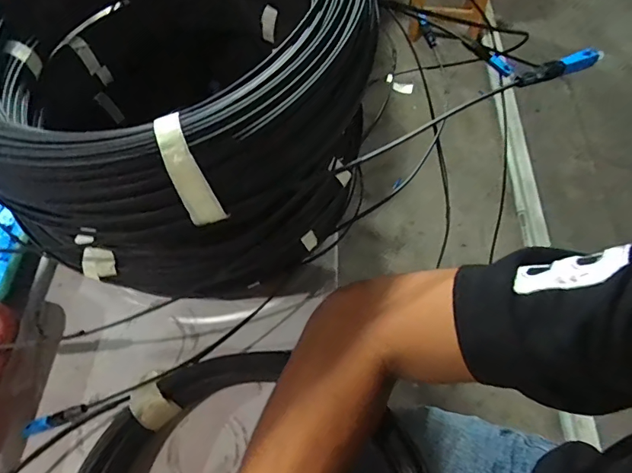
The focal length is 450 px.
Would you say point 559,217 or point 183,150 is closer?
point 183,150

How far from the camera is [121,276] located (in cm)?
32.5

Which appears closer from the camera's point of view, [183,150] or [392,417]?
[183,150]

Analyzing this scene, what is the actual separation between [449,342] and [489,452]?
294 mm

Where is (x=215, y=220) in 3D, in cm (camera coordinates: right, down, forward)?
(-6.1, -1.0, 27.1)

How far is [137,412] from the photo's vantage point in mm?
344

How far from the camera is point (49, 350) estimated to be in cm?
41.8

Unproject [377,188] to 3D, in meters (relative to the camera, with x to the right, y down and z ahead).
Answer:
(0.177, -0.138, 1.296)

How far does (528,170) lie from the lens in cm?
137.5

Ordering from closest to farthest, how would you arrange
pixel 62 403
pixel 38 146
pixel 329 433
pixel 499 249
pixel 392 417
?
pixel 38 146, pixel 329 433, pixel 392 417, pixel 62 403, pixel 499 249

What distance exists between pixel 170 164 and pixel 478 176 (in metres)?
1.442

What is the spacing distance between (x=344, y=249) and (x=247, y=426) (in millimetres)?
990

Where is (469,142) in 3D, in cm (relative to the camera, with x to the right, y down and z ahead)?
(49.9, -30.6, 145.8)

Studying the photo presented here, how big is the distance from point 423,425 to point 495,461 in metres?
0.081

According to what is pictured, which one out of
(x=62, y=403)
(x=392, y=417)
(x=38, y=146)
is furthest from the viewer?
(x=62, y=403)

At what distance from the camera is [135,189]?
24.5cm

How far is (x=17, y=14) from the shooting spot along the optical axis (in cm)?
35.0

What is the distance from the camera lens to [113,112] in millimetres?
480

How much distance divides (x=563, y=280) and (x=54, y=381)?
41.7 centimetres

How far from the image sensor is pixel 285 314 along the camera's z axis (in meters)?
0.426

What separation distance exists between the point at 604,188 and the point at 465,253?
1.742ft

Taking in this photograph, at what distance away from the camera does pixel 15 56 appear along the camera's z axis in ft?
1.147
